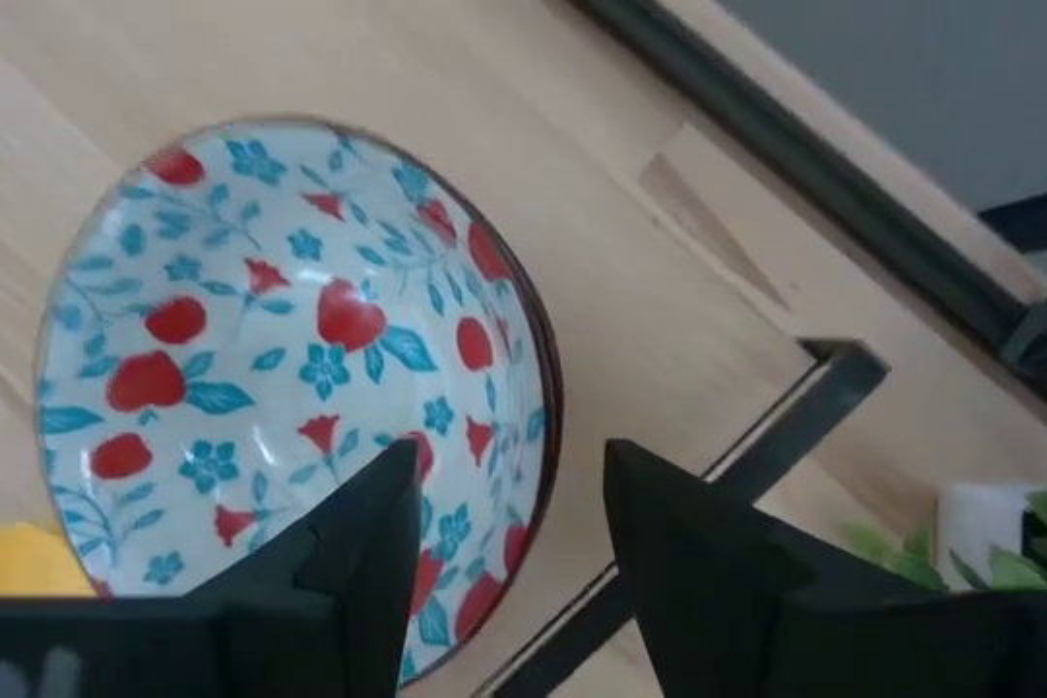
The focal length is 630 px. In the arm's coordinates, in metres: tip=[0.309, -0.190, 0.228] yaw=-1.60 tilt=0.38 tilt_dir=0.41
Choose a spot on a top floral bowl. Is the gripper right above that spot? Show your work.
Top floral bowl: at (297, 320)
Spot straight below the gripper: (520, 444)
Offset right in the image ~ -0.061 m
Offset up in the image ~ 0.025 m
Image right, in the arm's axes = (cos(yaw), sin(yaw)) = (cos(-1.60), sin(-1.60)) = (-0.029, -1.000)
Image up, in the arm's axes = (-sin(yaw), cos(yaw)) = (1.000, -0.029)
Move = offset right * image right + offset up * image up = -0.061 * (-0.029, -1.000) + 0.025 * (1.000, -0.029) = (0.027, 0.060) m
Target = tip + move = (0.309, -0.190) + (0.027, 0.060) = (0.336, -0.130) m
Length of the move = sqrt(0.027**2 + 0.060**2) = 0.066 m
Lined up (within 0.02 m)? 0.066 >= 0.02, so no
